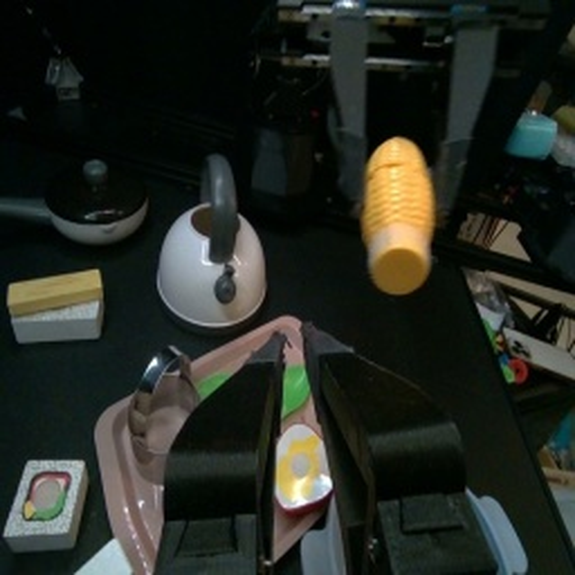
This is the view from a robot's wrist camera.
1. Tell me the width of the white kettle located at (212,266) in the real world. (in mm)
99 millimetres.
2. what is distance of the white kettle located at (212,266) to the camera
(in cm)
34.6 centimetres.
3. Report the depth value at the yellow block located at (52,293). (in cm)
32.2 centimetres.
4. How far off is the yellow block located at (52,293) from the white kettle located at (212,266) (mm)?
148 millimetres.
